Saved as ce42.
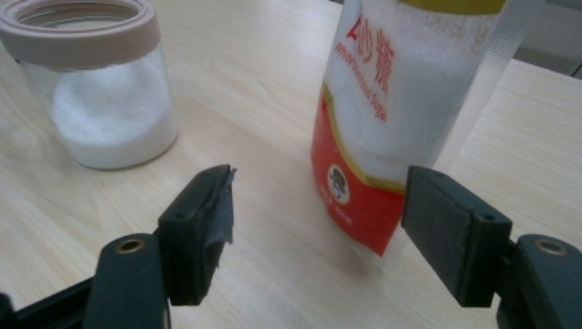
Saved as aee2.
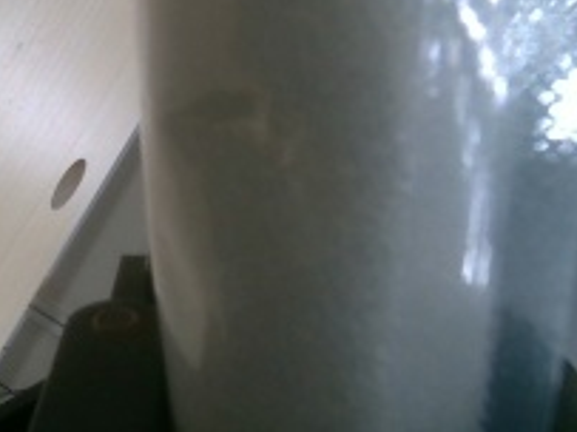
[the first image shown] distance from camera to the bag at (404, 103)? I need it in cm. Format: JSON {"estimate_cm": 11.0}
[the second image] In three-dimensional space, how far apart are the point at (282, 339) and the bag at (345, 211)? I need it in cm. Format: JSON {"estimate_cm": 1.4}
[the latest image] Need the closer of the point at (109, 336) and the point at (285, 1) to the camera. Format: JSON {"estimate": "point at (285, 1)"}
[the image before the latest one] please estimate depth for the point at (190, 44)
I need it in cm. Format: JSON {"estimate_cm": 36.9}
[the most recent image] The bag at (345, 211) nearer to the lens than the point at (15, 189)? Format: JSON {"estimate": true}
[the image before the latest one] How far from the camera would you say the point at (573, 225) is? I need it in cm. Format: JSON {"estimate_cm": 21.1}
